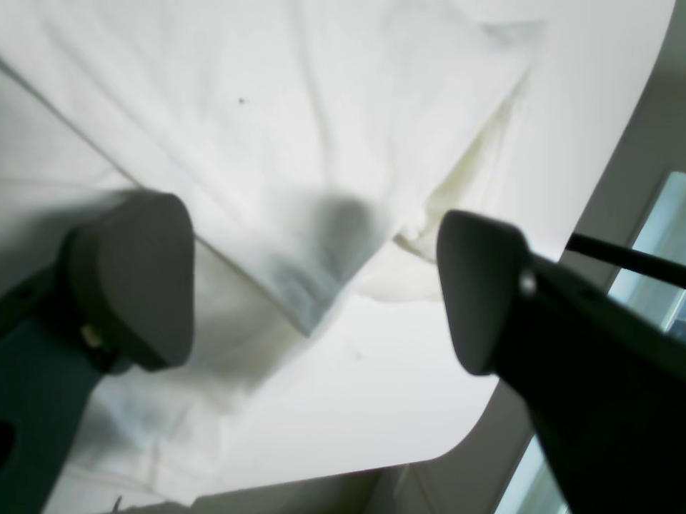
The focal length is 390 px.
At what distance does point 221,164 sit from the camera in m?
0.114

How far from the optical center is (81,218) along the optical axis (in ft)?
0.316

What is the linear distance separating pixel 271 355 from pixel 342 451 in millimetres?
94

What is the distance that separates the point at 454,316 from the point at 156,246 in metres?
0.069

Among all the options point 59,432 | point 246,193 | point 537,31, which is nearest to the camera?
point 59,432

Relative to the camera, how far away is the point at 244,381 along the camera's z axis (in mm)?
155

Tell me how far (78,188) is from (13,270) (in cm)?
2.7

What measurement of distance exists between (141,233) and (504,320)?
0.071m

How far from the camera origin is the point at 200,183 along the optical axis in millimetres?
111

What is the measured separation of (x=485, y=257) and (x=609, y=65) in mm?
231

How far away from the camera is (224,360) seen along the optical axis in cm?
14.7

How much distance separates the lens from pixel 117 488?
0.137 meters

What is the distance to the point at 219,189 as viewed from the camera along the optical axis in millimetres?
116

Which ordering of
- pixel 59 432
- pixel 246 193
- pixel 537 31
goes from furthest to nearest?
pixel 537 31 → pixel 246 193 → pixel 59 432

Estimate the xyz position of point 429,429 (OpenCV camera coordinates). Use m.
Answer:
(0.056, 0.114, 0.264)

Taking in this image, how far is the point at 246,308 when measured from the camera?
14.4 cm

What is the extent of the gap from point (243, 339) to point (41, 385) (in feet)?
0.299

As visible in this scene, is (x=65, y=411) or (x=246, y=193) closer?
(x=65, y=411)

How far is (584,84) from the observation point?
23.2 centimetres

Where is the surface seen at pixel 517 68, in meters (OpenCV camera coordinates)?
(0.077, -0.084, 0.181)

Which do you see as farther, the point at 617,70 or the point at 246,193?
the point at 617,70

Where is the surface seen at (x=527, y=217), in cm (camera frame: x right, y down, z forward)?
(10.8, -2.3, 24.3)
